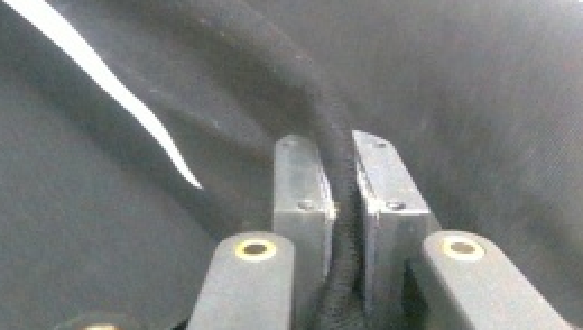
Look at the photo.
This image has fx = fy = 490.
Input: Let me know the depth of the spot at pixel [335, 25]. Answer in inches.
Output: 6.9 in
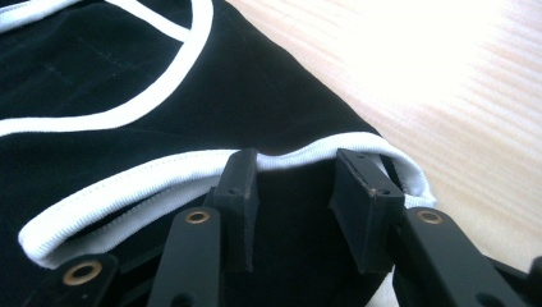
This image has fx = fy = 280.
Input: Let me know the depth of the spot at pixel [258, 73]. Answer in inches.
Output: 5.4 in
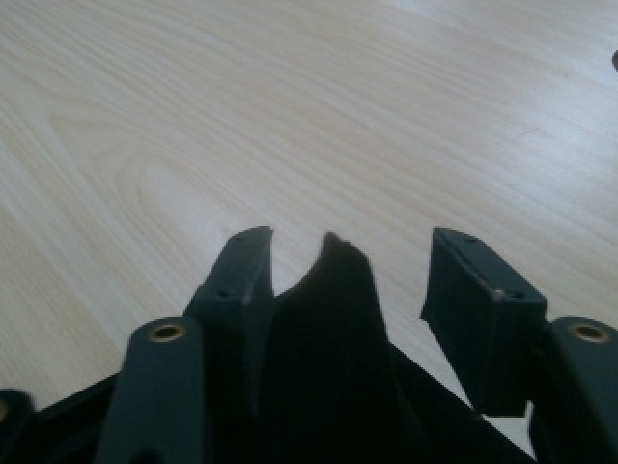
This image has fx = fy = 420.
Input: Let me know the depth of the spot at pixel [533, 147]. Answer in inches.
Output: 8.8 in
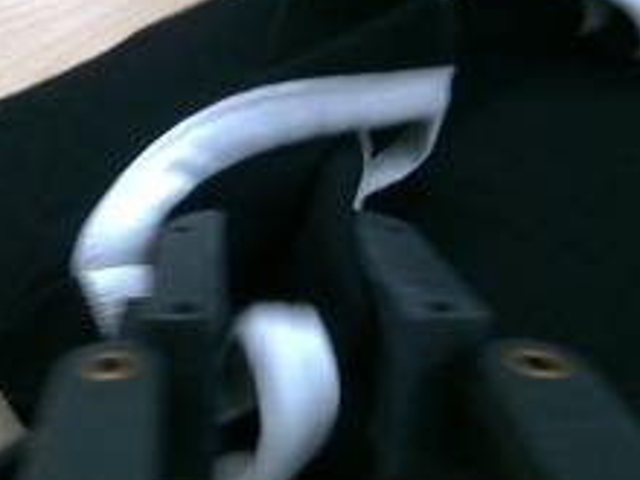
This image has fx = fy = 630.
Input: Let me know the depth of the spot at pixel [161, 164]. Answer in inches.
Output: 4.3 in
